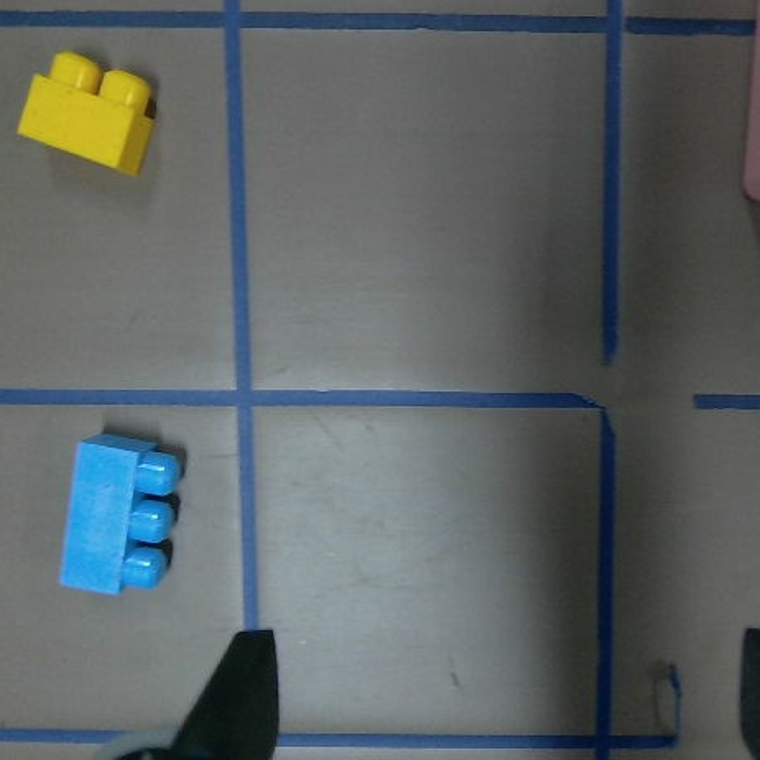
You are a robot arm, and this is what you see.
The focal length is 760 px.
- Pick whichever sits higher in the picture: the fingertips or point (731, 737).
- The fingertips
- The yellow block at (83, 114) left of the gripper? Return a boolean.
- True
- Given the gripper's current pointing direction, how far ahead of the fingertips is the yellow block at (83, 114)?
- 31.2 centimeters
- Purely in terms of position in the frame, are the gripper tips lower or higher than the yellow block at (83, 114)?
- Lower
